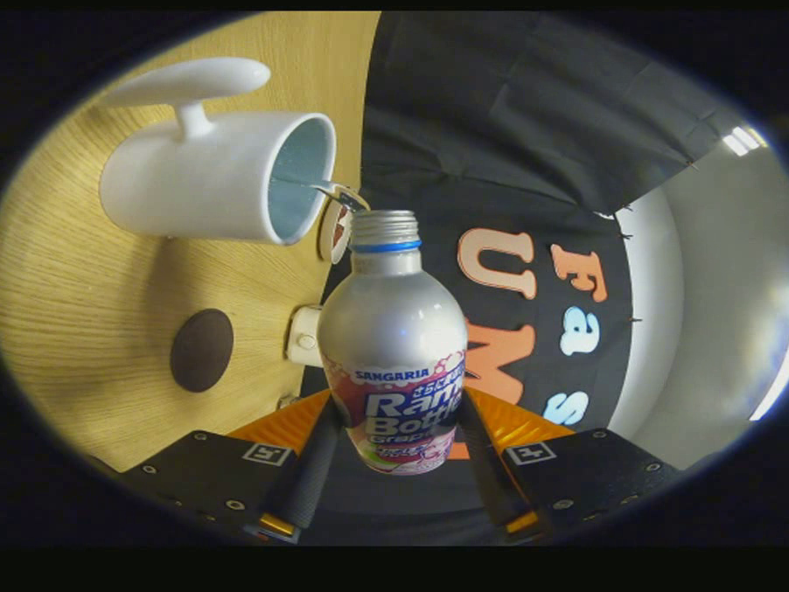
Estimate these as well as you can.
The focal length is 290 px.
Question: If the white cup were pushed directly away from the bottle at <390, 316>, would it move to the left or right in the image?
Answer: left

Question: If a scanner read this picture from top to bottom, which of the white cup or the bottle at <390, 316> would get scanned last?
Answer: the bottle

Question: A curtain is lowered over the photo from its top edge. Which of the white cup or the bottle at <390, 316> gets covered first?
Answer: the white cup

